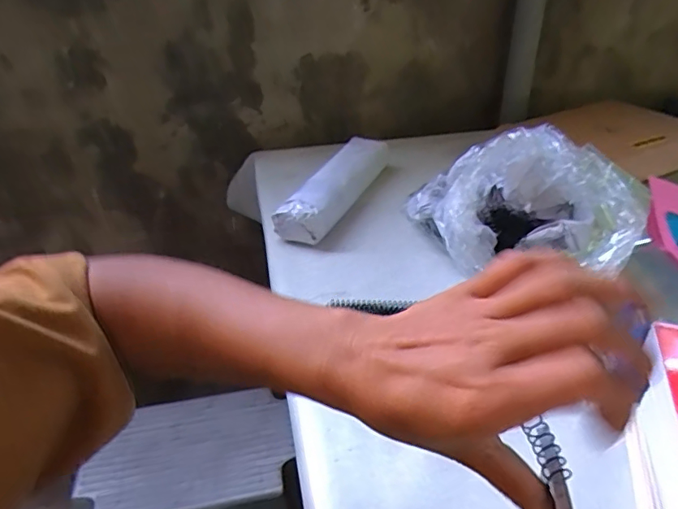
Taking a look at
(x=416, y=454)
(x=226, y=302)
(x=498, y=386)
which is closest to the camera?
(x=498, y=386)

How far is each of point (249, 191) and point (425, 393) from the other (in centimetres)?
91.0

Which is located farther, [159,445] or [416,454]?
[159,445]

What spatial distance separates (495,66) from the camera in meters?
1.100

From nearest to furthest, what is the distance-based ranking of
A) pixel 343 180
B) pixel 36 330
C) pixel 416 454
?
pixel 36 330 → pixel 416 454 → pixel 343 180

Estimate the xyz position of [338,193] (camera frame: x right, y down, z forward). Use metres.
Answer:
(-0.001, -0.091, 0.755)

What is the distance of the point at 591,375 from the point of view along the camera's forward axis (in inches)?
7.07

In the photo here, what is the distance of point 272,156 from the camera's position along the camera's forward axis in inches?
38.19

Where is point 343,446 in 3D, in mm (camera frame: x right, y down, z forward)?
(5, 173, 451)

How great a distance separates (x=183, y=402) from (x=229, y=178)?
1.539 ft

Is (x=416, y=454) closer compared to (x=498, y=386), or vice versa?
(x=498, y=386)

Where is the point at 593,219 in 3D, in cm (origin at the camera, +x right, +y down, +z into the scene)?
(28.8, -4.0, 55.8)

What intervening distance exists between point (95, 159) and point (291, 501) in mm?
780

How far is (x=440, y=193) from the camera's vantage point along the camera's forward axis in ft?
2.192

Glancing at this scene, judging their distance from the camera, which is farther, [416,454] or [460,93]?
[460,93]

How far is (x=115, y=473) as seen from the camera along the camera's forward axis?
87.8cm

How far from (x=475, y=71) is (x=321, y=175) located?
1.786 ft

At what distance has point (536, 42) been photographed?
104.1 cm

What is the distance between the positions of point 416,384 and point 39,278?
0.223m

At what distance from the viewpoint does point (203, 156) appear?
3.388 ft

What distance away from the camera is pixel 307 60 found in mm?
1024

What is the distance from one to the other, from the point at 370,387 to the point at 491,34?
1030 millimetres

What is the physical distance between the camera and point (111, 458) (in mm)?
901
